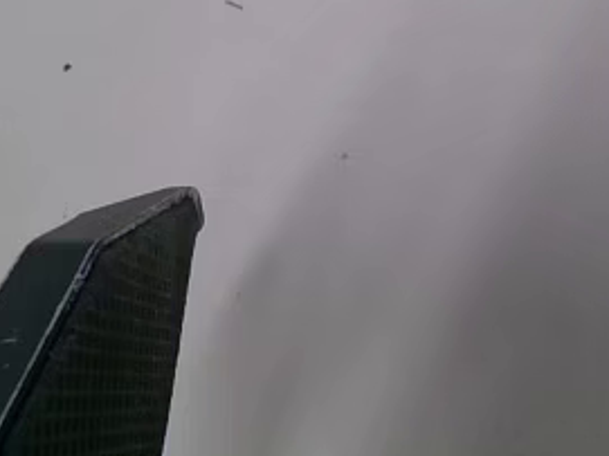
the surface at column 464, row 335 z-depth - 0.136 m.
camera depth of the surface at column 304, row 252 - 0.146 m.
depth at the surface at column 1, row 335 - 0.068 m.
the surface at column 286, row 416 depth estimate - 0.135 m.
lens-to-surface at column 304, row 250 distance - 0.147 m.
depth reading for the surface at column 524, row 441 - 0.128 m.
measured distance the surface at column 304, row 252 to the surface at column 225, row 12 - 0.054 m.
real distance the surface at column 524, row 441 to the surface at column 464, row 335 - 0.018 m.
